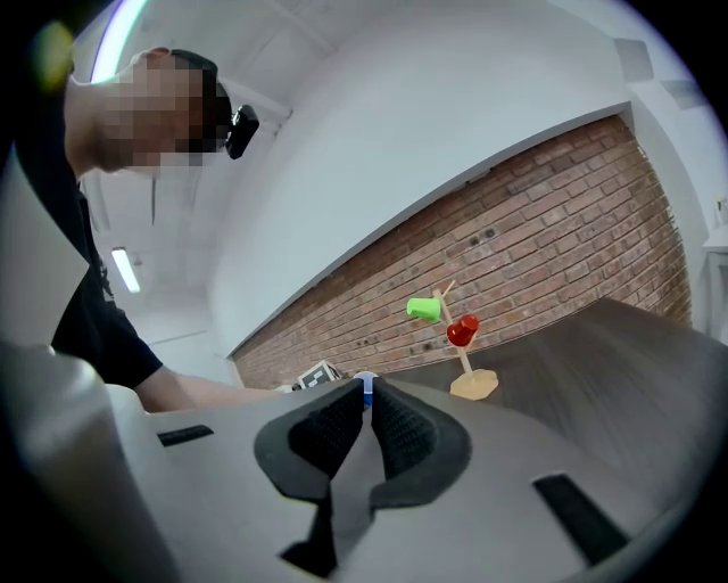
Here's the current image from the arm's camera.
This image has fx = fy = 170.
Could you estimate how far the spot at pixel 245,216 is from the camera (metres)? about 1.457 m
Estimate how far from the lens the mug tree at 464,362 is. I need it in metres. about 0.478 m
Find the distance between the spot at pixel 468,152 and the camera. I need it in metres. about 0.472 m
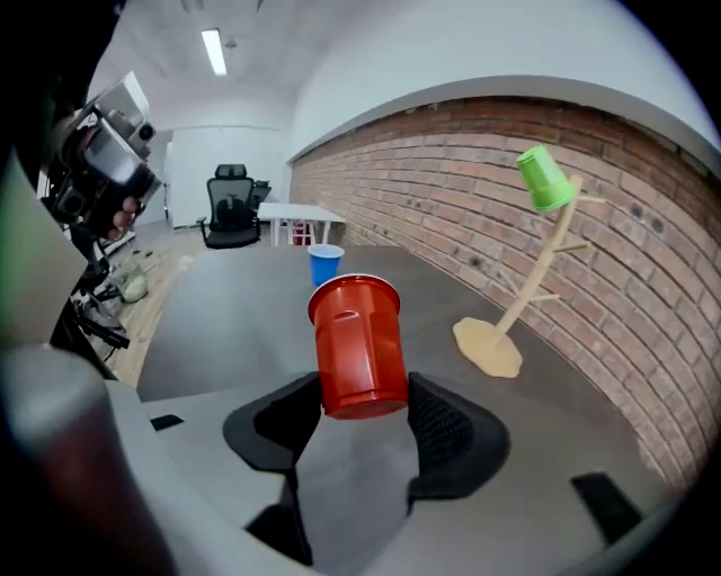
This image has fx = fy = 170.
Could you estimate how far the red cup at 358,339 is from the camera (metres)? about 0.087 m
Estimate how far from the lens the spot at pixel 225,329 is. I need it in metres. about 0.221 m
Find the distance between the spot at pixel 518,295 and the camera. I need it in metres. about 0.238 m
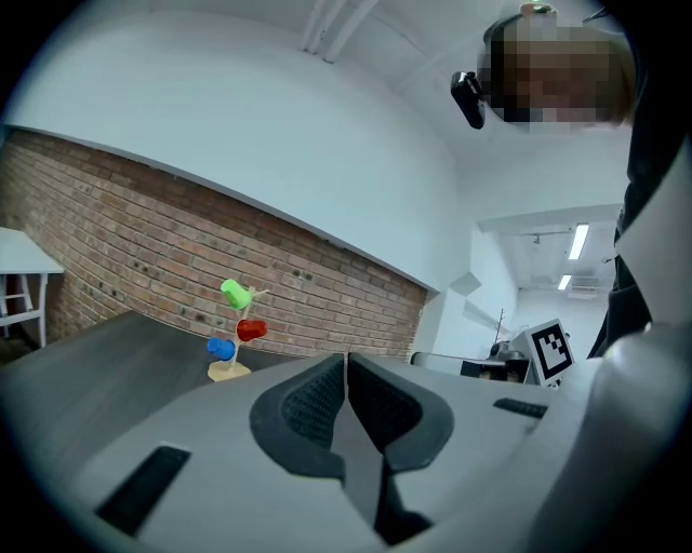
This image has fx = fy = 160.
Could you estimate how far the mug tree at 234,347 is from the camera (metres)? about 0.468 m
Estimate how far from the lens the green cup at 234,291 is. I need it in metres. about 0.427 m
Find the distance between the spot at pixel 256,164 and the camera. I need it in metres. about 0.608 m
